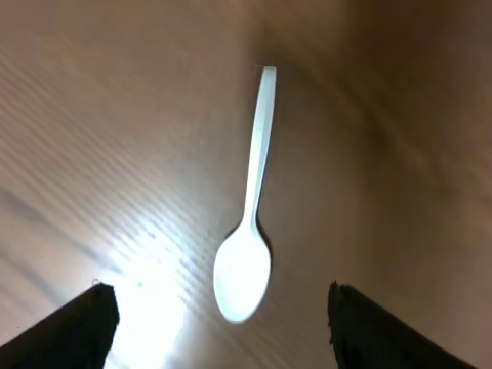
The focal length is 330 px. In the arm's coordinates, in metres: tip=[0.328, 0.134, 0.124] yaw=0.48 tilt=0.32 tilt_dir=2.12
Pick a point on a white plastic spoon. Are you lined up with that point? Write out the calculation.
White plastic spoon: pixel (242, 264)
Spot straight below the gripper: (222, 207)
Error right in the image: about 0.015 m
Error up in the image: about -0.039 m
Image right, in the arm's axes = (cos(yaw), sin(yaw)) = (cos(0.48), sin(0.48)) = (0.887, 0.462)
Image up, in the arm's axes = (-sin(yaw), cos(yaw)) = (-0.462, 0.887)
Move = error right * image right + error up * image up = 0.015 * (0.887, 0.462) + (-0.039) * (-0.462, 0.887) = (0.031, -0.028) m
Goal = tip + move = (0.328, 0.134) + (0.031, -0.028) = (0.359, 0.106) m
Distance to move = sqrt(0.031^2 + (-0.028)^2) = 0.042 m
Lined up (within 0.02 m)? 0.042 >= 0.02, so no
